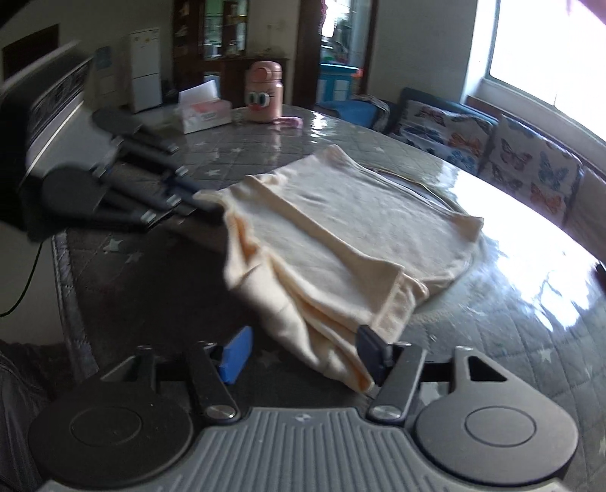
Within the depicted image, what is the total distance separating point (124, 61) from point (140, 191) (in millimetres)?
5011

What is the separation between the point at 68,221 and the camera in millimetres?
130

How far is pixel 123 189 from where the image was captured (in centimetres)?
16.2

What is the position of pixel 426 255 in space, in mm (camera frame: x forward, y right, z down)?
(292, 137, -8)

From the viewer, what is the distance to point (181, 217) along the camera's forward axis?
0.203 m

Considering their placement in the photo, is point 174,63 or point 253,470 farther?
point 174,63

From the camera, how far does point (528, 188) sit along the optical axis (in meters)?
1.199

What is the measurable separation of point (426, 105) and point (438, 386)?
1.912 m

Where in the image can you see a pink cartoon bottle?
(264,93)

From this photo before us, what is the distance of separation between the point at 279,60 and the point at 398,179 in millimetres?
2661

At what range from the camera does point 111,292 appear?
0.706ft

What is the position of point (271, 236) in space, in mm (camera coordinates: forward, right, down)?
(274, -31, -25)

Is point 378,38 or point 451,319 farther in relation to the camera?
point 378,38

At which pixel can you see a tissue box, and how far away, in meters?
[205, 112], 0.534 meters

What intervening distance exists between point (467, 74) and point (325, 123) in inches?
62.79

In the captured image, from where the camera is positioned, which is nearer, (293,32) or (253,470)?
(253,470)

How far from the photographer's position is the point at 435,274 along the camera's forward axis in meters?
0.270

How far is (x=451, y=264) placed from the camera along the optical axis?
0.279 m

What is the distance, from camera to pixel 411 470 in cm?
3.7
